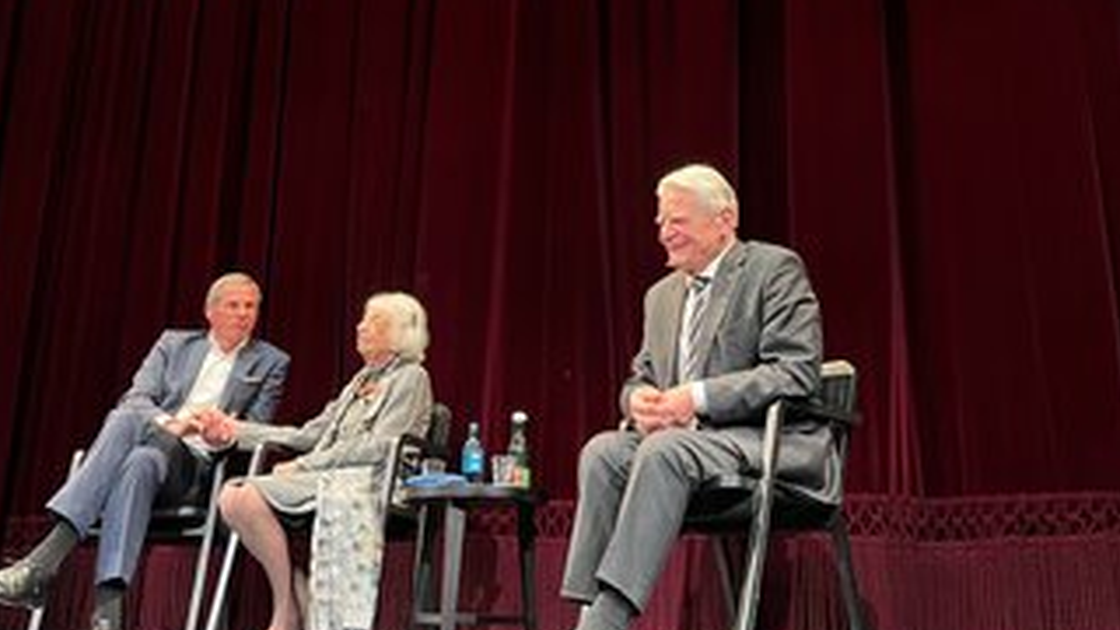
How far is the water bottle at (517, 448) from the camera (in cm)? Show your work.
Opposite edges: (518, 409), (519, 485)
True size ≈ 17.8 cm
Apparent size = √((519 − 518)² + (485 − 409)²) = 76 px
Focal length ≈ 1410 px
Depth = focal length × true size ÷ apparent size = 1410 × 17.8 ÷ 76 = 330.2 cm
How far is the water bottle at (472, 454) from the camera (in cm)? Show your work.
Opposite edges: (472, 421), (472, 480)
True size ≈ 14.8 cm
Apparent size = 480 − 421 = 59 px
Depth = focal length × true size ÷ apparent size = 1410 × 14.8 ÷ 59 = 353.7 cm
